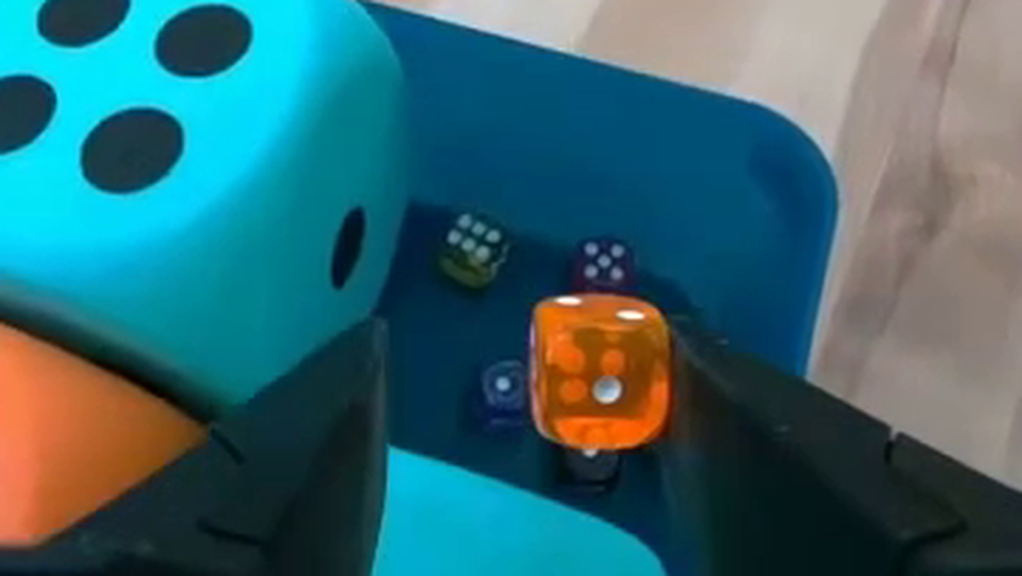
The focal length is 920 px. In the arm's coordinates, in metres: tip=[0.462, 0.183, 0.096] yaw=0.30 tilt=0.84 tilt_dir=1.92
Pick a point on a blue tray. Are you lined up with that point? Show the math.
Blue tray: pixel (774, 199)
Where the gripper would land if it went straight down: (527, 351)
Gap right in the image: about 0.051 m
Gap up in the image: about 0.048 m
Image right, in the arm's axes = (cos(yaw), sin(yaw)) = (cos(0.30), sin(0.30)) = (0.955, 0.296)
Image up, in the arm's axes = (-sin(yaw), cos(yaw)) = (-0.296, 0.955)
Move = gap right * image right + gap up * image up = 0.051 * (0.955, 0.296) + 0.048 * (-0.296, 0.955) = (0.034, 0.061) m
Goal = tip + move = (0.462, 0.183) + (0.034, 0.061) = (0.496, 0.244) m
Length of the move = sqrt(0.034^2 + 0.061^2) = 0.070 m
Lined up (within 0.02 m)? 0.070 >= 0.02, so no
